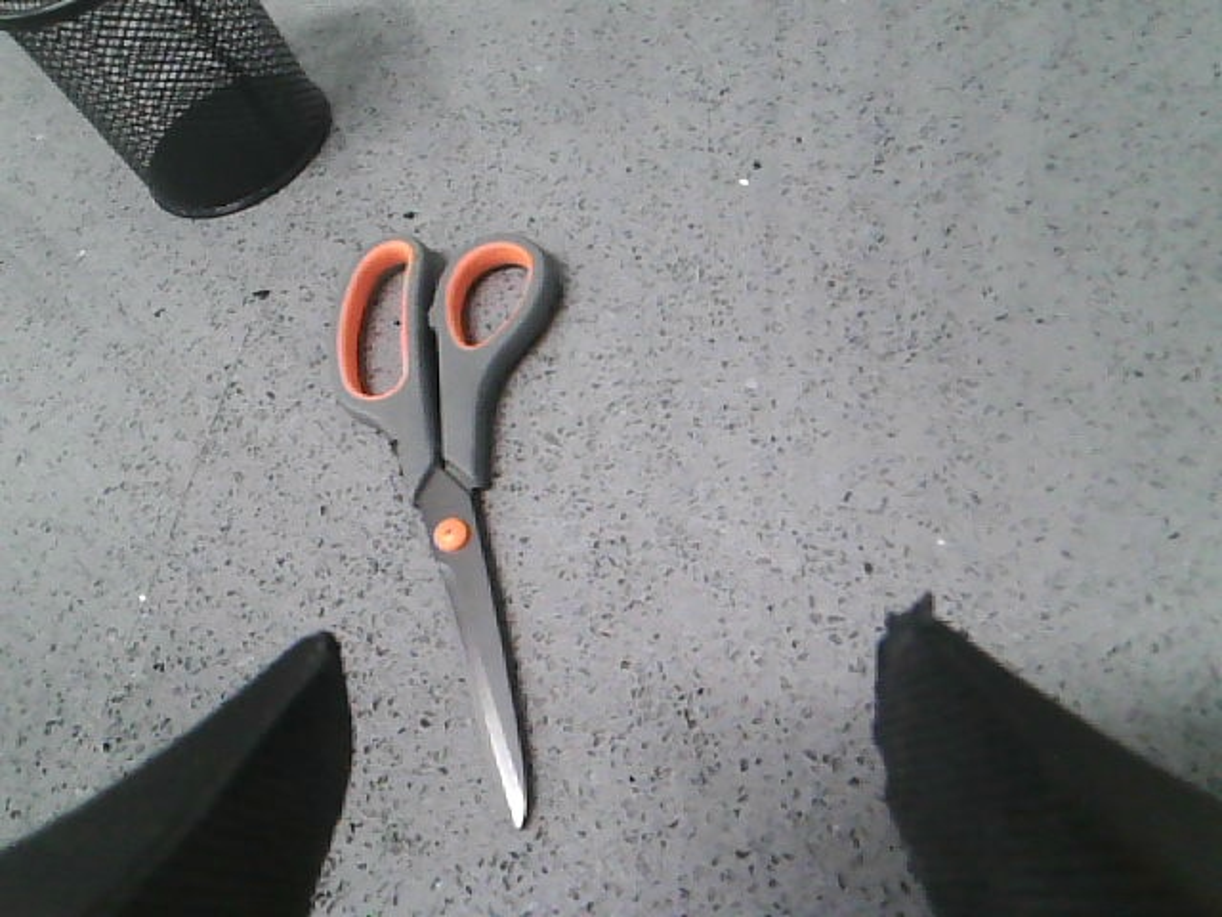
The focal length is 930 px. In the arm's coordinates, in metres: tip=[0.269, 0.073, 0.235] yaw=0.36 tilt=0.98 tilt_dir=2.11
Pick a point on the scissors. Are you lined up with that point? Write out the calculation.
Scissors: at (440, 411)
Where the gripper would land if lowered straight down: (765, 859)
Error right in the picture ≈ -0.084 m
Error up in the picture ≈ 0.132 m
Picture right, in the arm's axes = (cos(yaw), sin(yaw)) = (cos(0.36), sin(0.36)) = (0.936, 0.352)
Picture up, in the arm's axes = (-sin(yaw), cos(yaw)) = (-0.352, 0.936)
Move = error right × picture right + error up × picture up = -0.084 × (0.936, 0.352) + 0.132 × (-0.352, 0.936) = (-0.125, 0.094) m
Goal = tip + move = (0.269, 0.073) + (-0.125, 0.094) = (0.144, 0.167) m
Length of the move = √((-0.125)² + 0.094²) = 0.156 m
Lined up (within 0.02 m)? 0.156 ≥ 0.02, so no
